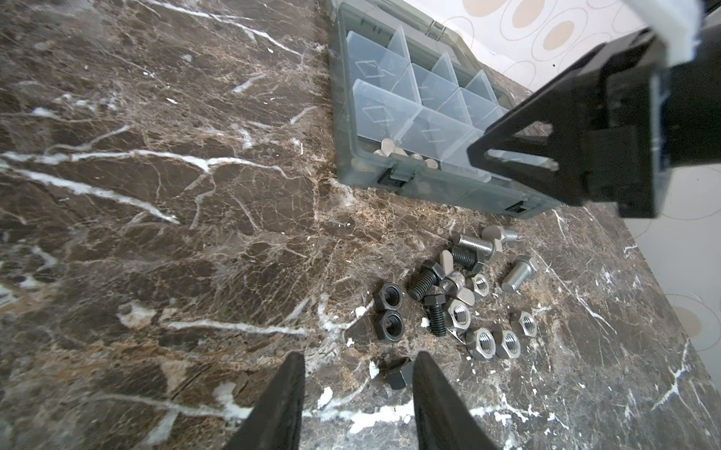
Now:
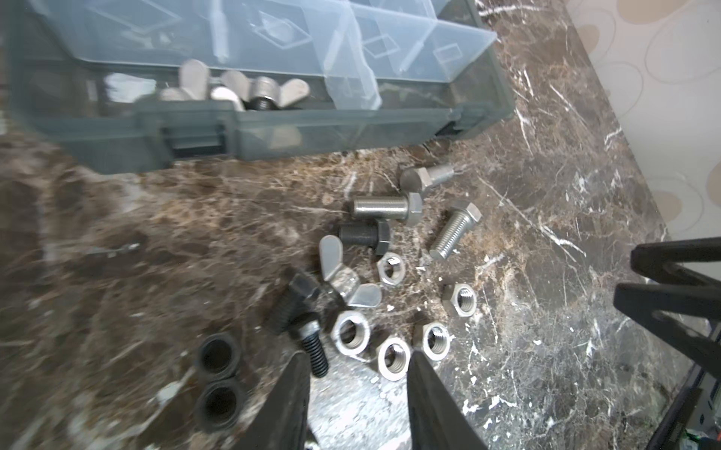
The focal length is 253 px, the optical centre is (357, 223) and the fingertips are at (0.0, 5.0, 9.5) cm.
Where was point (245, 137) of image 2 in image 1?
[413, 181]
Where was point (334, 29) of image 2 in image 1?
[457, 138]
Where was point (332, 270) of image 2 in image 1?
[449, 271]
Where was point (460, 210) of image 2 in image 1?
[525, 262]
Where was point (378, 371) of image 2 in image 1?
[474, 349]
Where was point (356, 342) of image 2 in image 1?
[462, 322]
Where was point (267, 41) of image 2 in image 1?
[424, 137]
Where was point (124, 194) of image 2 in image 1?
[345, 196]
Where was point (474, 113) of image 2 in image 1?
[535, 199]
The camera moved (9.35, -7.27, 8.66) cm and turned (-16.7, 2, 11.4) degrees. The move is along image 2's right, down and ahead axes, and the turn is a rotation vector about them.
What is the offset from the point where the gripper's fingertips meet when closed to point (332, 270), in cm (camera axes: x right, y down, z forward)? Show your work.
Match in image 1: (449, 271)
Lens distortion: small
With the camera's turn undone = (449, 271) rotated by (16.7, -2, -11.4) degrees = (439, 179)
Disparity in x = 439 - 332 = 107 px
Pixels from centre = 439 - 357 = 82 px
Depth = (focal length · move right - pixels from centre · move ahead) / disparity = (253 · 9.35 - 82 · 8.66) / 107 = (2365.55 - 710.12) / 107 = 1655.43 / 107 = 15.5 cm
Right of the camera ≈ -1.5 cm
Down from the camera ≈ 2.7 cm
Offset = (right, down, depth) - fingertips = (-1.5, 2.7, 15.5) - (0.0, 5.0, 9.5) = (-1.5, -2.3, 6.0) cm
Between the fingers? no
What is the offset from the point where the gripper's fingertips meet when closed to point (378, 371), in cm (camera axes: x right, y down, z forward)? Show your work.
Match in image 1: (474, 349)
Lens distortion: small
With the camera's turn undone = (474, 349) rotated by (16.7, -2, -11.4) degrees = (468, 244)
Disparity in y = 244 - 371 = -127 px
Pixels from centre = 244 - 223 = 21 px
Depth = (focal length · move down - pixels from centre · move ahead) / disparity = (253 · (-7.27) - 21 · 8.66) / (-127) = (-1839.31 - 181.86) / (-127) = -2021.17 / (-127) = 15.9 cm
Right of the camera ≈ 1.3 cm
Down from the camera ≈ 8.7 cm
Offset = (right, down, depth) - fingertips = (1.3, 8.7, 15.9) - (0.0, 5.0, 9.5) = (1.3, 3.7, 6.4) cm
Between the fingers? no
